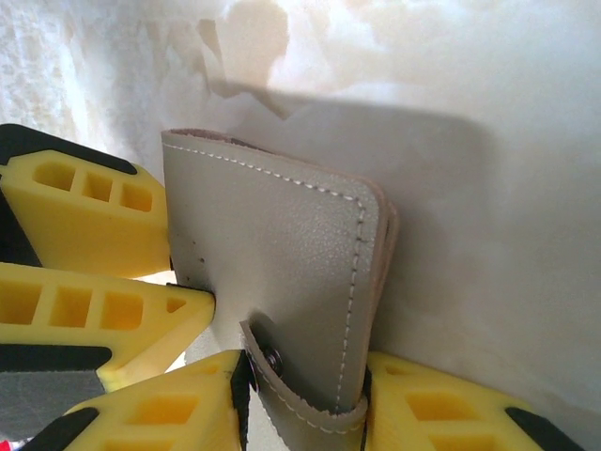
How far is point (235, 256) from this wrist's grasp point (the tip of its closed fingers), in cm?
3.3

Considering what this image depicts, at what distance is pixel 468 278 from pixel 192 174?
7.2cm

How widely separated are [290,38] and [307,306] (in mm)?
62

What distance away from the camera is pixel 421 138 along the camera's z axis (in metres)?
0.069

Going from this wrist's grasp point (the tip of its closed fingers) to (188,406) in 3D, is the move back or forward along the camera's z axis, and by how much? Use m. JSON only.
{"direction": "back", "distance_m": 0.023}

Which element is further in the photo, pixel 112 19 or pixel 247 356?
pixel 112 19

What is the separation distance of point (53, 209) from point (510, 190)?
0.384 feet

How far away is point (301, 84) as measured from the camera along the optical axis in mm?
87

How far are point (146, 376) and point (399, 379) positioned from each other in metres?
0.069

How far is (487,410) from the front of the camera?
6.2 cm

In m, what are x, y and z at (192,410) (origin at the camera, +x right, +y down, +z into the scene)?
(-0.021, 0.034, 0.070)

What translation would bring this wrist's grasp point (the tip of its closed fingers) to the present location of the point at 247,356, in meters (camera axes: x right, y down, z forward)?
(-0.014, -0.004, -0.001)

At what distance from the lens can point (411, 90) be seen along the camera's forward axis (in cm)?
6.9

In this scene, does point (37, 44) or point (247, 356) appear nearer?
point (247, 356)

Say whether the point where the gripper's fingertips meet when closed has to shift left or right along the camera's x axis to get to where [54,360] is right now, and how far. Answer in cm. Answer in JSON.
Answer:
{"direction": "left", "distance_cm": 5.5}

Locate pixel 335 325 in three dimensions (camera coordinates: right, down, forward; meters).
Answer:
(0.007, 0.019, 0.072)

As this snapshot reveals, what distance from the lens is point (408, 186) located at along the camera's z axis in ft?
0.241

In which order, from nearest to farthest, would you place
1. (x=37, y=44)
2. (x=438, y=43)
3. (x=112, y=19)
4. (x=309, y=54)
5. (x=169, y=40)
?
(x=438, y=43) → (x=309, y=54) → (x=169, y=40) → (x=112, y=19) → (x=37, y=44)

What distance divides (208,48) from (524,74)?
3.45 inches

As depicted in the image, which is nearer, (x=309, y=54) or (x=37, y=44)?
(x=309, y=54)

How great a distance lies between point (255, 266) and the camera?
8.9 cm

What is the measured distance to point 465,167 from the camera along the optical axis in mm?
65

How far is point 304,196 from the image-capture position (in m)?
0.070

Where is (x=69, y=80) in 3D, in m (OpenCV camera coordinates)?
(-0.133, -0.086, 0.209)

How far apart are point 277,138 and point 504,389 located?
75 mm

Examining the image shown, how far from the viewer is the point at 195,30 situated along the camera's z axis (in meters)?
0.113

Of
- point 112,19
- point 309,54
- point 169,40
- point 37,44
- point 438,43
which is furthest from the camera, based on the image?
point 37,44
